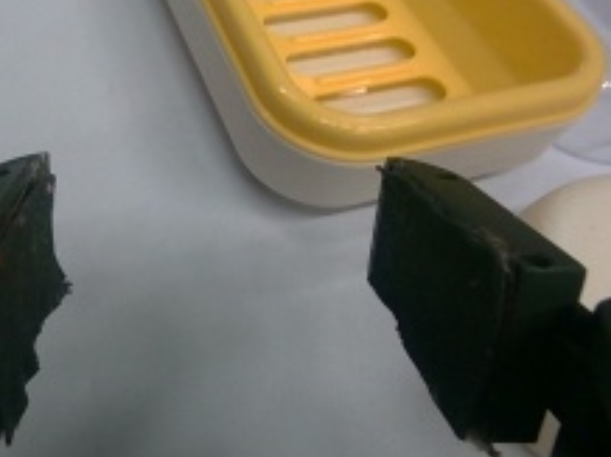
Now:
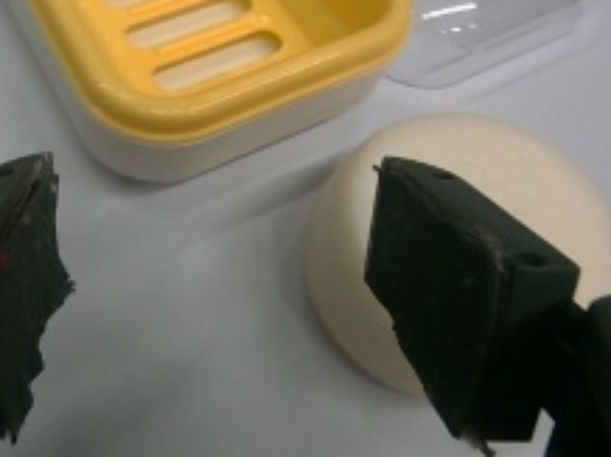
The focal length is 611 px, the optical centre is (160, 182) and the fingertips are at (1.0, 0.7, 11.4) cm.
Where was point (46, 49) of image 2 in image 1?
[216, 56]
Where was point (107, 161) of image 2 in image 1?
[261, 176]
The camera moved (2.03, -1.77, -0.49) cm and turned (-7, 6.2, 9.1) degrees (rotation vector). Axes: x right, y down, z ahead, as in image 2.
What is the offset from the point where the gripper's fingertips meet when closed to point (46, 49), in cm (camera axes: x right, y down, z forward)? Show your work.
Same point in image 1: (216, 56)
Lens distortion: small
Corrected for the turn = (216, 56) rotated by (7, -6.2, -9.1) degrees = (123, -26)
Shift in x = 123 - 46 = 77 px
Pixels from centre = 123 - 160 = -37 px
Depth = (focal length * move right - pixels from centre * move ahead) / shift = (611 * 2.03 - (-37) * (-0.49)) / 77 = (1240.33 - 18.13) / 77 = 1222.2 / 77 = 15.9 cm
Right of the camera = (x - centre x) * depth / focal length = (46 - 160) * 15.9 / 611 = -3.0 cm
Down from the camera = (y - centre y) * depth / focal length = (49 - 182) * 15.9 / 611 = -3.5 cm
From the fingertips = (right, down, depth) - fingertips = (-3.0, -3.5, 15.9) - (1.0, 0.7, 11.4) = (-4.0, -4.2, 4.5) cm
Between the fingers? no
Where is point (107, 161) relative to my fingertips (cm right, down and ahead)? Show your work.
Same point in image 1: (261, 176)
Lens distortion: small
Corrected for the turn = (261, 176) rotated by (7, -6.2, -9.1) degrees = (187, 91)
Shift in x = 187 - 107 = 80 px
Pixels from centre = 187 - 160 = 27 px
Depth = (focal length * move right - pixels from centre * move ahead) / shift = (611 * 2.03 - 27 * (-0.49)) / 80 = (1240.33 - (-13.23)) / 80 = 1253.56 / 80 = 15.7 cm
Right of the camera = (x - centre x) * depth / focal length = (107 - 160) * 15.7 / 611 = -1.4 cm
Down from the camera = (y - centre y) * depth / focal length = (161 - 182) * 15.7 / 611 = -0.5 cm
From the fingertips = (right, down, depth) - fingertips = (-1.4, -0.5, 15.7) - (1.0, 0.7, 11.4) = (-2.4, -1.2, 4.3) cm
Between the fingers? no
